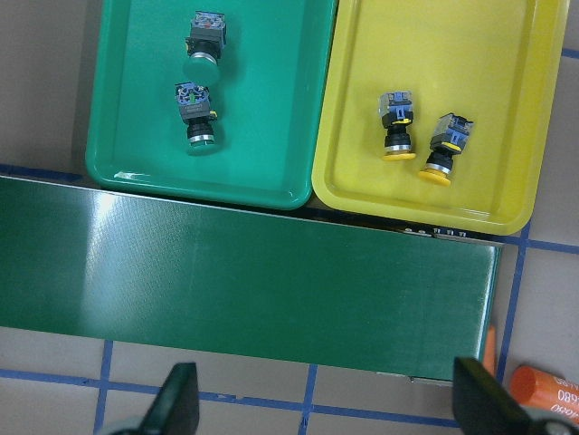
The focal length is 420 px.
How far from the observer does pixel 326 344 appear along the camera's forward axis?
444 millimetres

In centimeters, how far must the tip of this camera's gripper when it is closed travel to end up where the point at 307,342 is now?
29.2

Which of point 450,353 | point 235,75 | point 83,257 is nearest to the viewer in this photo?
point 83,257

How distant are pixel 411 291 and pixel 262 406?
0.233 meters

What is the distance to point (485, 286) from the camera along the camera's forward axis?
45.3 centimetres

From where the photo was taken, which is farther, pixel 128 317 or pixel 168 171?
pixel 168 171

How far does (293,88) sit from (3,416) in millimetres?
523

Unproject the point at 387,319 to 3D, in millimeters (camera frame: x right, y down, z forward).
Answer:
(102, 108, 447)

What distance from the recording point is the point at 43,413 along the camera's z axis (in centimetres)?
50.1

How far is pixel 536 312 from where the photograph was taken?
1.745 feet

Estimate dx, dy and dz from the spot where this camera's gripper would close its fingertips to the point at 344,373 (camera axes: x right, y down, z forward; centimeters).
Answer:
(5.3, 13.5, 35.9)

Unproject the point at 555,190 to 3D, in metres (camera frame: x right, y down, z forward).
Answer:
(0.330, -0.033, 0.523)

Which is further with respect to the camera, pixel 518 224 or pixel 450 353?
pixel 518 224

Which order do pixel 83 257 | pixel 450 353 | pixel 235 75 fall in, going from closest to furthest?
pixel 83 257 < pixel 450 353 < pixel 235 75

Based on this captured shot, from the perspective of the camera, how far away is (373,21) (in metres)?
0.497

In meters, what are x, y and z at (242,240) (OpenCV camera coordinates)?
(-0.051, 0.024, 0.435)

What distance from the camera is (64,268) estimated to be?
424 millimetres

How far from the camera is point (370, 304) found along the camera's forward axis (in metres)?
0.446

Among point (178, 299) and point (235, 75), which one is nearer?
point (178, 299)

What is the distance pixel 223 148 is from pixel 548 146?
40.0 centimetres

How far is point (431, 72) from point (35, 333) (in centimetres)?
56.5

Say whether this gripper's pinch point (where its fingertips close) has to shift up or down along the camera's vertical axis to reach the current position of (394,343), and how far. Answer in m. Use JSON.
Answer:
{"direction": "down", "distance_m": 0.076}

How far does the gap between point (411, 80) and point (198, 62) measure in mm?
250

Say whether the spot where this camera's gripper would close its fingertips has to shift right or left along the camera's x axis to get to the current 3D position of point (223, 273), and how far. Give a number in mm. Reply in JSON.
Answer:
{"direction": "left", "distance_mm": 82}

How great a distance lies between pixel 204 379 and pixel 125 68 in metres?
0.378

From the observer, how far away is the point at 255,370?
512 mm

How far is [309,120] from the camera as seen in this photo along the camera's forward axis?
483mm
